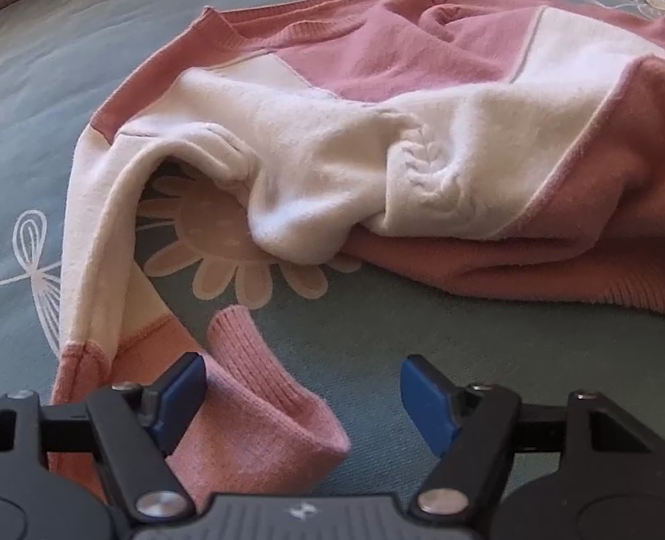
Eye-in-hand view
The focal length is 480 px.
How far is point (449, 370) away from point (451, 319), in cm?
2.6 cm
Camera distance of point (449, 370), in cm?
20.2 cm
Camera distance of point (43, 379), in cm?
20.9 cm
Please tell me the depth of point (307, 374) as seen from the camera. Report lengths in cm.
20.8 cm
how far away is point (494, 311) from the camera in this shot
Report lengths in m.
0.216 m
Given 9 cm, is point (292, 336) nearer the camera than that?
no
